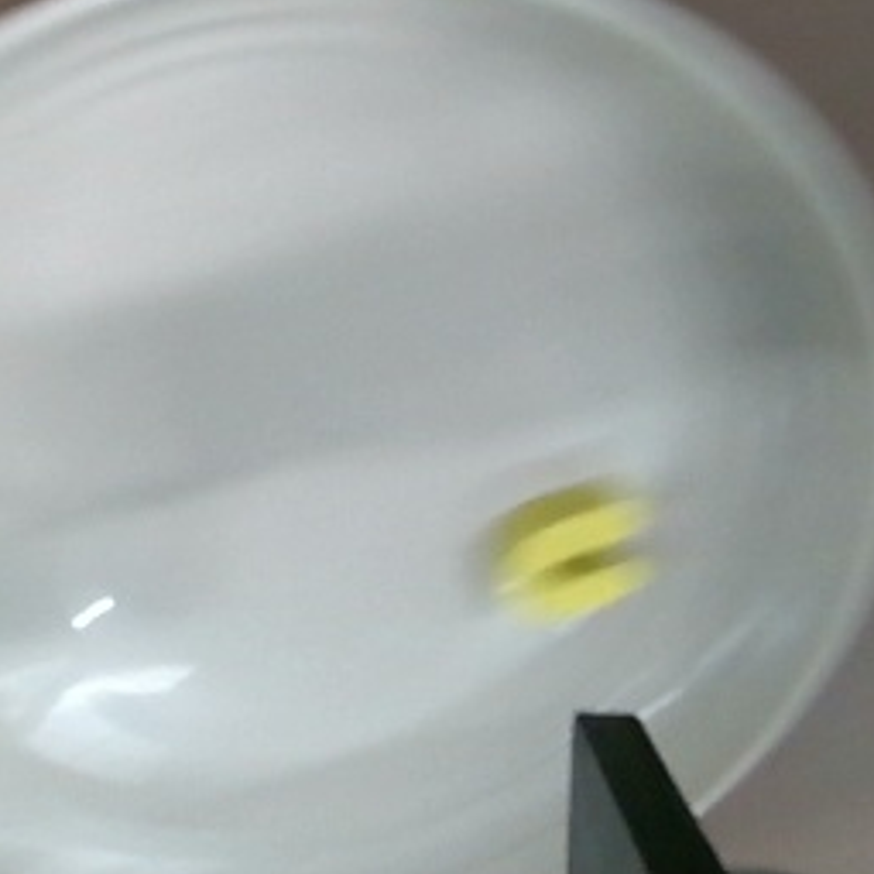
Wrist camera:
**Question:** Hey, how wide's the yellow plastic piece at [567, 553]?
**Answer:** 0.029 metres

